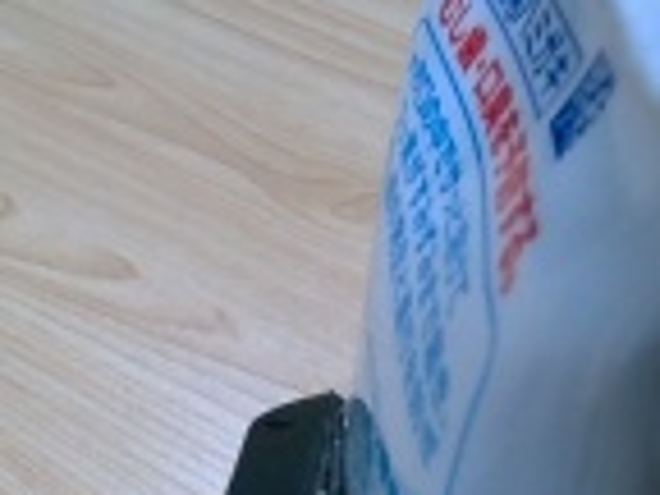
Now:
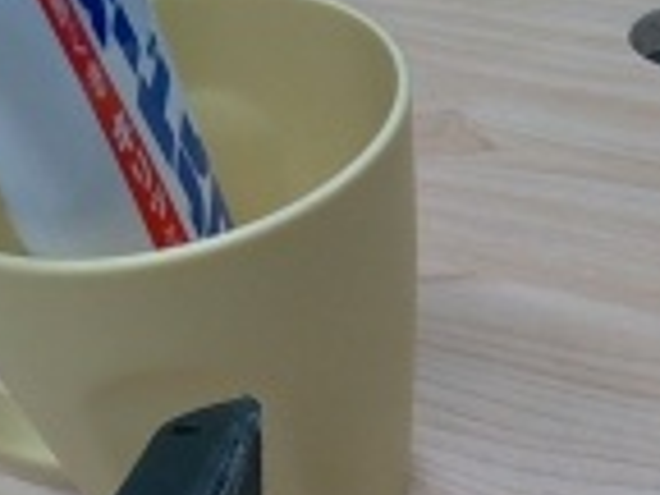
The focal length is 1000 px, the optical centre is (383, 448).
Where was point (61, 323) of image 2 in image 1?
out of view
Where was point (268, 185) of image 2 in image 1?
out of view
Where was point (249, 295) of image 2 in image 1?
out of view
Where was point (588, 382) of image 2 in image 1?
out of view
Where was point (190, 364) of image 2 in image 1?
out of view
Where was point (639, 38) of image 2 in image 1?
out of view
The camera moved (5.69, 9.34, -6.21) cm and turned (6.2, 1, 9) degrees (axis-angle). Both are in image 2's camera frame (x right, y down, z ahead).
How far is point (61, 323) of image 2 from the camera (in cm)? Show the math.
In image 1: out of view, so can't triangulate
Estimated depth ≈ 14.8 cm
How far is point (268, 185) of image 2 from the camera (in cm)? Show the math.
In image 1: out of view, so can't triangulate
Estimated depth ≈ 21.8 cm
